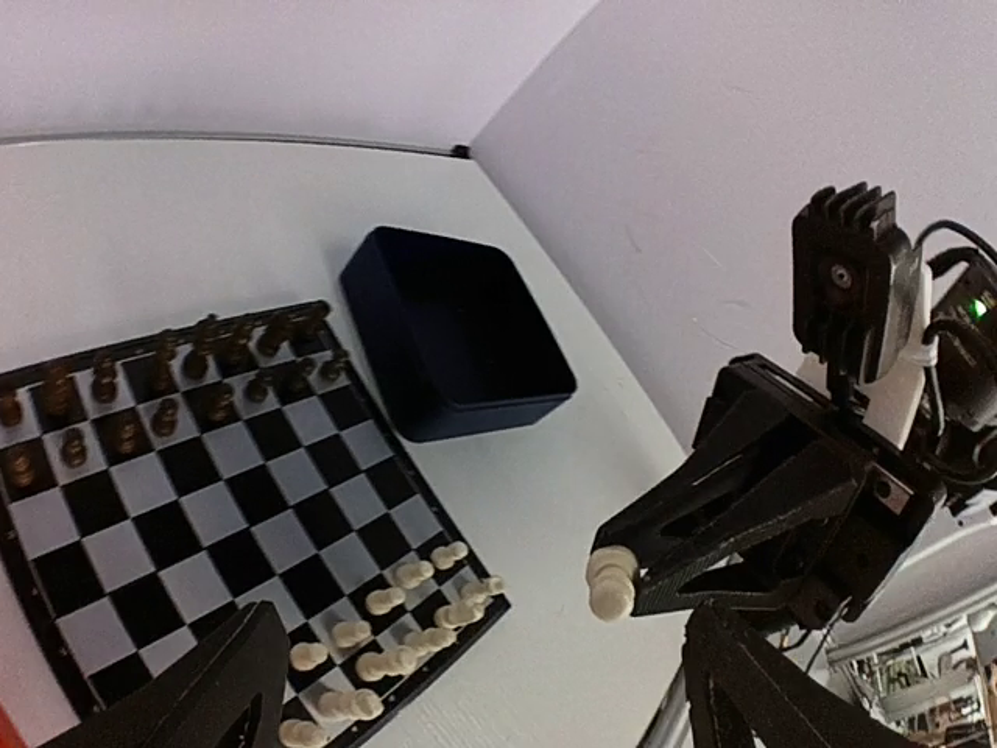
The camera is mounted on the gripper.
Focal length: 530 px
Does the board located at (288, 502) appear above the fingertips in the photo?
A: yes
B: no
A

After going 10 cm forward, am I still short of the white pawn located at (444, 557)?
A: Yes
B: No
A

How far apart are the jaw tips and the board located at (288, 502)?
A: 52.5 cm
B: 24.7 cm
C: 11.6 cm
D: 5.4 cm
B

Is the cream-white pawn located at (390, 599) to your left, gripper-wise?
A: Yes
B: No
A

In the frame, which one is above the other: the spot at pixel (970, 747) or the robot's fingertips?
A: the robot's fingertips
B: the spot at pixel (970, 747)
A

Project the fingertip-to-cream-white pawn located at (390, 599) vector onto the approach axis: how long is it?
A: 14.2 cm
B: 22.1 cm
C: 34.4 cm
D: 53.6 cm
A

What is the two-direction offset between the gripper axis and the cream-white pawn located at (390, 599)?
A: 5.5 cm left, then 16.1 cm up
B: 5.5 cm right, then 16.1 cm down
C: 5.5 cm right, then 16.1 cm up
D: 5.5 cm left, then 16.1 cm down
D

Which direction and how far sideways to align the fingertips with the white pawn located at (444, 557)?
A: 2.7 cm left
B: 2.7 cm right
A

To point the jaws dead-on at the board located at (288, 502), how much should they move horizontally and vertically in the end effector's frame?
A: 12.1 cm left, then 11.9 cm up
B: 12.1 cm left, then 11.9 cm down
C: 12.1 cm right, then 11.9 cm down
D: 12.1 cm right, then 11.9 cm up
B

